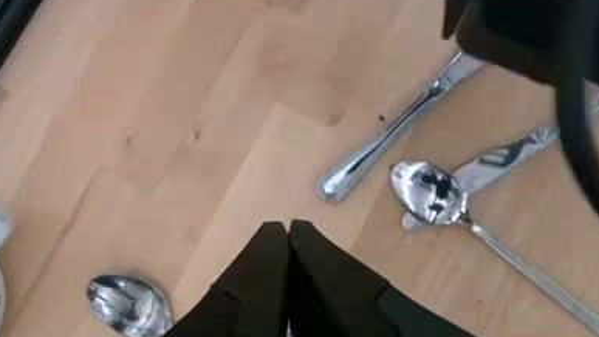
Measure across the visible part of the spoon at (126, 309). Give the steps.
True size ≈ 3.5 cm
Endpoints: (114, 328), (145, 281)
Size in the image = √((145 - 114)² + (328 - 281)²) = 56 px
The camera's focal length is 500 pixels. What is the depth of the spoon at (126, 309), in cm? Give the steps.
Depth = focal length · true size / size in the image = 500 · 3.5 / 56 = 31.2 cm
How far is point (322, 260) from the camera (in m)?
0.085
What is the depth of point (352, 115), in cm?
35.2
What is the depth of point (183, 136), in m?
0.365
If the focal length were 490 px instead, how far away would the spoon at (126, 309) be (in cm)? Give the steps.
Depth = focal length · true size / size in the image = 490 · 3.5 / 56 = 30.6 cm
